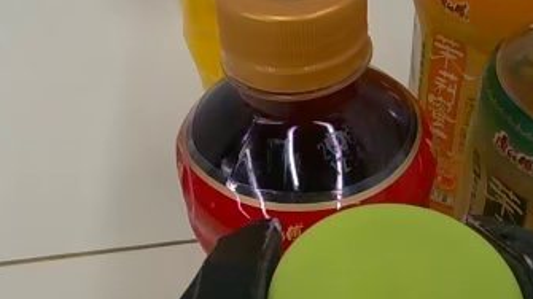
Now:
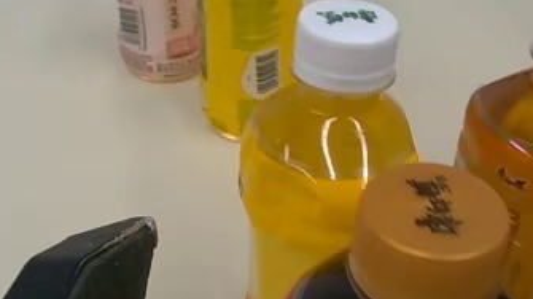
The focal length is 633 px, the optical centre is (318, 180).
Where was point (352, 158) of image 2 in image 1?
out of view
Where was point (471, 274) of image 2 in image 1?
[317, 38]
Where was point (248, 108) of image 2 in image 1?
out of view
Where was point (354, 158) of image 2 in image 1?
out of view
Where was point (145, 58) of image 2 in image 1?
out of view
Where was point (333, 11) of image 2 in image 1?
out of view
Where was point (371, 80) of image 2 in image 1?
out of view
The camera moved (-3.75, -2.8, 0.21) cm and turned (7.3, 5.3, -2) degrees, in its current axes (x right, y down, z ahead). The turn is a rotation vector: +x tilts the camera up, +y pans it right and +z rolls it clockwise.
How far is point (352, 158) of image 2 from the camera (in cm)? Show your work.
Match in image 1: out of view, so can't triangulate
Depth: about 18.4 cm
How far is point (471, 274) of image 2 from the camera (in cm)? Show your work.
Match in image 1: (317, 38)
Lens distortion: small
Without the rotation = (317, 38) rotated by (-7.3, -5.3, 2) degrees = (262, 119)
Disparity in x = 262 - 471 = -209 px
Pixels from centre = 262 - 318 = -56 px
Depth = (focal length * move right - pixels from centre * move ahead) / disparity = (633 * (-3.75) - (-56) * 0.21) / (-209) = (-2373.75 - (-11.76)) / (-209) = -2361.99 / (-209) = 11.3 cm
